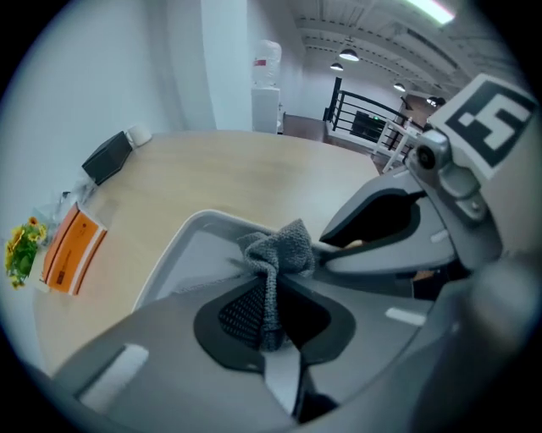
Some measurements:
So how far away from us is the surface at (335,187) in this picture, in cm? The camera is 21.0 cm from the surface at (335,187).
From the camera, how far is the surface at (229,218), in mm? Around 128 mm.
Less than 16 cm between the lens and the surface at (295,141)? No.
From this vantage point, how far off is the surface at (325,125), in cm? Somewhere near 291.5 cm.
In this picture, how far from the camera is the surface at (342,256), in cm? 9.6 cm or so.
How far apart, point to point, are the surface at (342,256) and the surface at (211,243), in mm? ~129 mm
